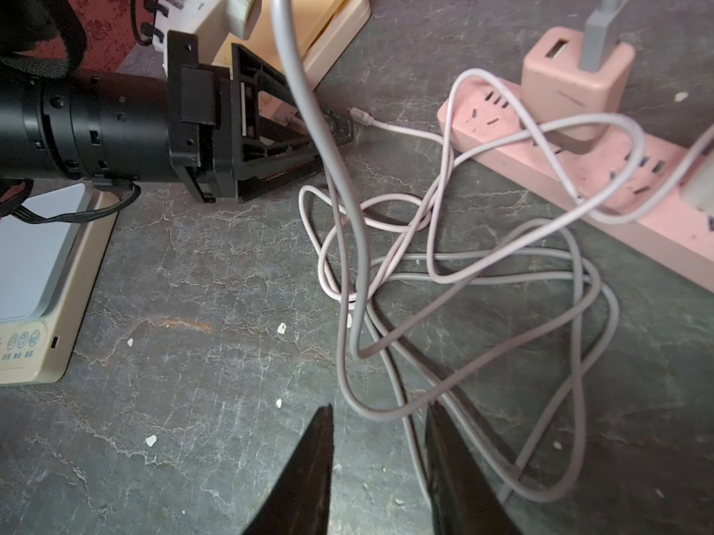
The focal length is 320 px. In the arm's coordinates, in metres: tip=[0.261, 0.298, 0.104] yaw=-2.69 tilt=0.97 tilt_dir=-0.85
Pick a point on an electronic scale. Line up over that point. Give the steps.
Electronic scale: pixel (19, 310)
Where the gripper would land: (438, 421)
Offset right in the picture ≈ -0.340 m
Offset up in the picture ≈ 0.073 m
Picture right, in the arm's axes = (cos(yaw), sin(yaw)) = (cos(-2.69), sin(-2.69)) = (-0.900, -0.436)
Picture up, in the arm's axes = (-sin(yaw), cos(yaw)) = (0.436, -0.900)
Move = offset right × picture right + offset up × picture up = -0.340 × (-0.900, -0.436) + 0.073 × (0.436, -0.900) = (0.338, 0.083) m
Goal = tip + move = (0.261, 0.298) + (0.338, 0.083) = (0.599, 0.381) m
Distance to move = √(0.338² + 0.083²) = 0.348 m
Lined up already (within 0.02 m)? 0.348 ≥ 0.02, so no
